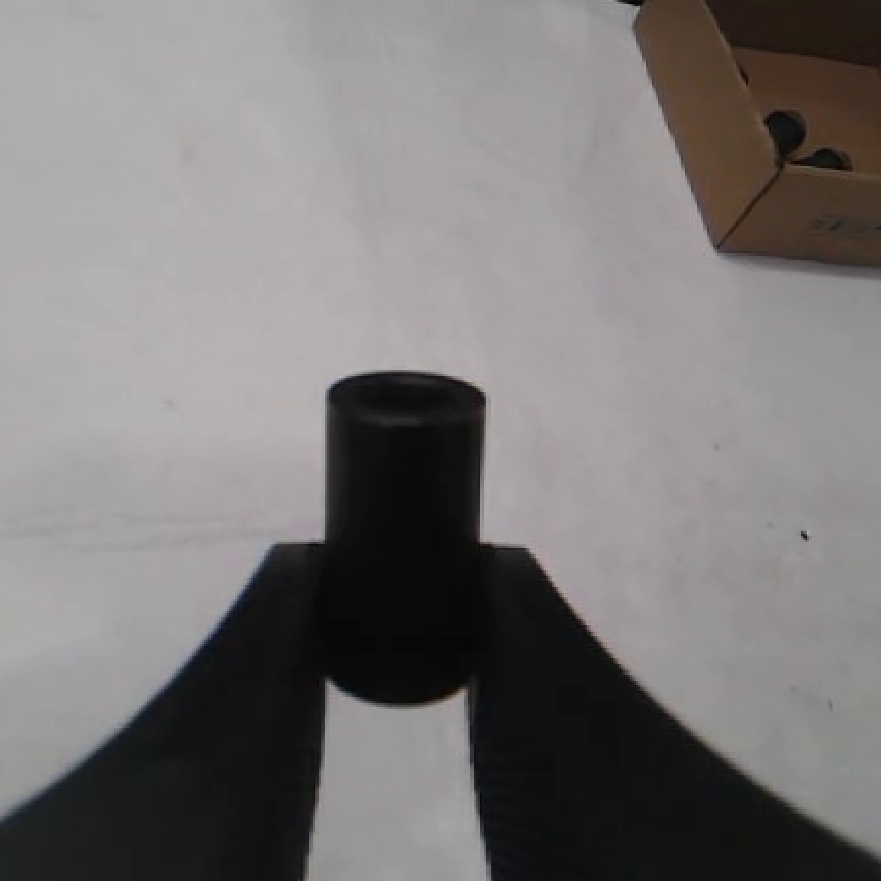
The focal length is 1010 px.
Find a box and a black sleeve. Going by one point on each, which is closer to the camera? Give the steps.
Box: pixel (843, 225), depth ≈ 41.7 cm
Black sleeve: pixel (401, 512), depth ≈ 10.8 cm
Comparison: 10.8 < 41.7
Closer: black sleeve
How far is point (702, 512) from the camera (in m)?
0.346
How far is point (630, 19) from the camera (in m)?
0.506
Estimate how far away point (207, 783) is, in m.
0.070
